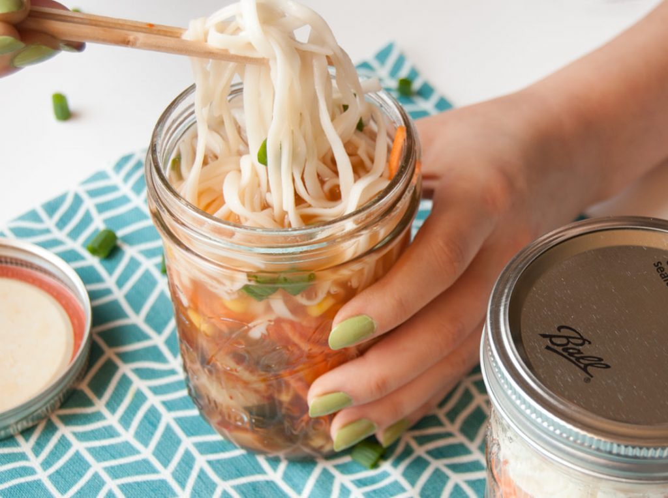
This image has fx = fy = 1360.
Taking depth into account, what's the distance between the sliced green onion located at (276, 284) and the wooden chopstick located at (122, 34)? A rough figure will do. Answer in a sentence. The wooden chopstick located at (122, 34) lies at a distance from the sliced green onion located at (276, 284) of about 4 inches.
The glass jar with noodles located at (272, 286) to the point at (632, 96), how far? A rough figure will do. Answer in a sentence. The 3D distance between the glass jar with noodles located at (272, 286) and the point at (632, 96) comes to 8 inches.
Camera-to-glass jar with noodles located at (272, 286) range? A rough figure will do. Answer in a sentence. Seen from the camera, the glass jar with noodles located at (272, 286) lies at a depth of 17 inches.
the depth at the wooden chopstick located at (122, 34)? A rough figure will do. Answer in a sentence. Relative to the camera, the wooden chopstick located at (122, 34) sits at a depth of 16 inches.
From the camera, how far is the sliced green onion located at (276, 284)? A rough figure will do. Answer in a sentence. In this image, the depth of the sliced green onion located at (276, 284) is roughly 17 inches.
The point at (632, 96) and the point at (280, 199): which is further from the camera? Answer in a sentence. Between the point at (632, 96) and the point at (280, 199), the greater distance from the camera belongs to the point at (632, 96).
